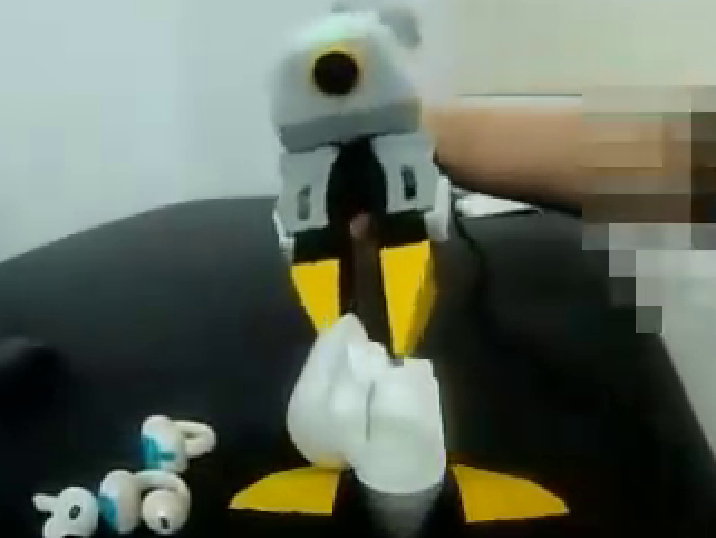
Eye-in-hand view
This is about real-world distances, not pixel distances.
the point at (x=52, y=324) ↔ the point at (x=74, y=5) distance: 520 mm
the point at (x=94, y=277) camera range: 378 mm
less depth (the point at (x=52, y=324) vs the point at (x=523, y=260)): the point at (x=52, y=324)
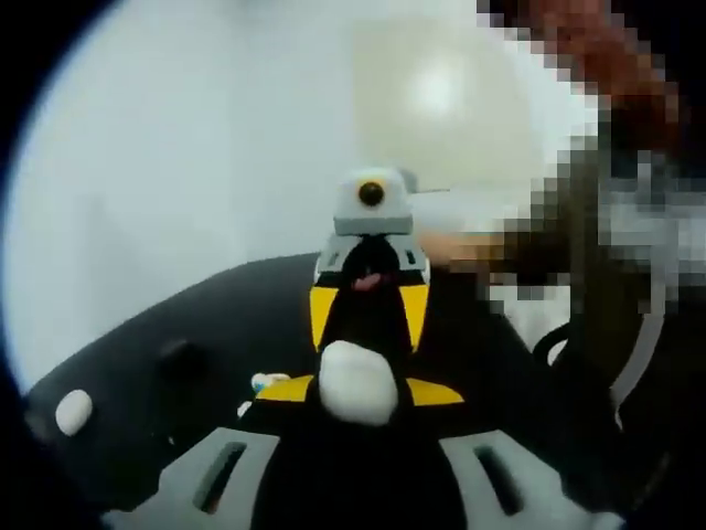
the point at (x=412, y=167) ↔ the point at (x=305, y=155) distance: 334 mm
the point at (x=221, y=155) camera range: 625 mm
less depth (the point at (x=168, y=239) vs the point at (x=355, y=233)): the point at (x=355, y=233)
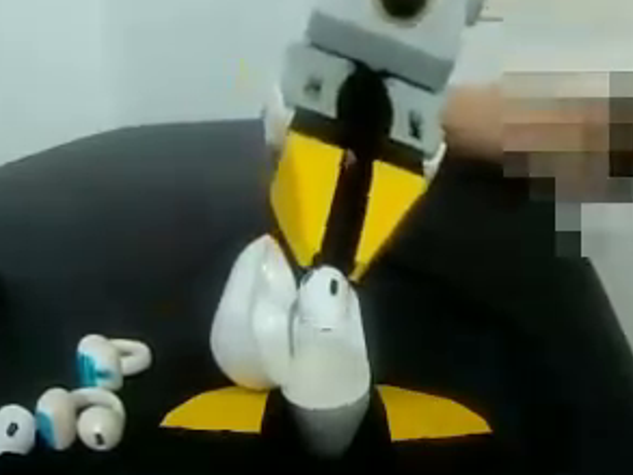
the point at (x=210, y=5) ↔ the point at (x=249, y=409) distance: 706 mm
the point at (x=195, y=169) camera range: 429 mm
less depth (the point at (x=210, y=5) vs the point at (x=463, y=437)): the point at (x=463, y=437)
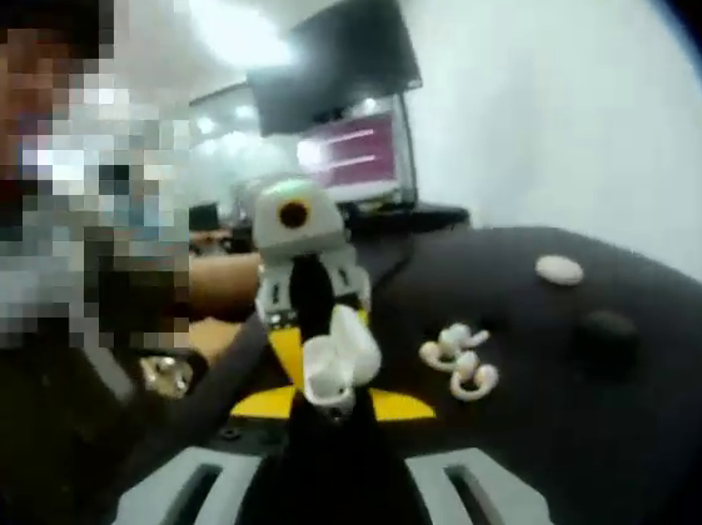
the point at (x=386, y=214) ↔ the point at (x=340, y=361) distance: 1225 mm
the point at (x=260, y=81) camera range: 774 mm
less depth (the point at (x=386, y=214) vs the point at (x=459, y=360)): the point at (x=459, y=360)
